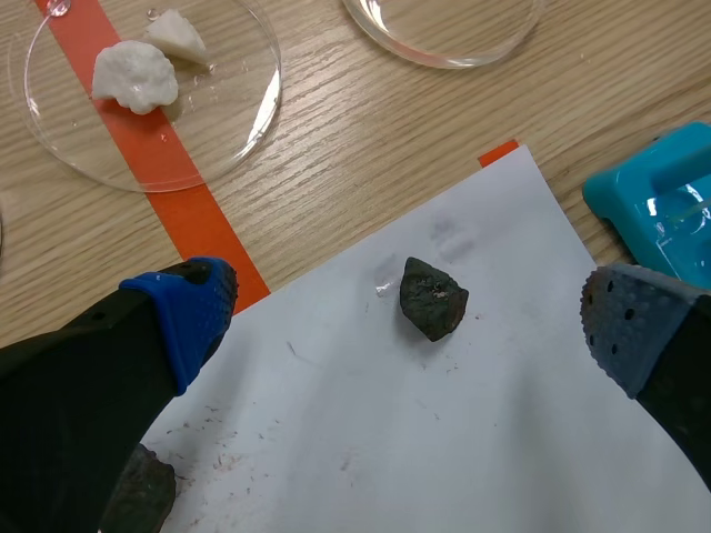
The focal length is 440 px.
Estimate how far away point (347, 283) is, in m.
0.156
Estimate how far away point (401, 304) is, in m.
0.151
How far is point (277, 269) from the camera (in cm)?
15.4
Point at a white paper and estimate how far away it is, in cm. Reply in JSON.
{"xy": [327, 421], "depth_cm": 14.7}
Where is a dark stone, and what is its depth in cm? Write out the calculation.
Location: (433, 300)
Opposite edges: (403, 276), (458, 323)
Span in pixels = √((458 - 403)² + (323 - 276)²) = 72 px
True span ≈ 2.5 cm
Depth = focal length · true span / span in pixels = 440 · 2.5 / 72 = 15.3 cm
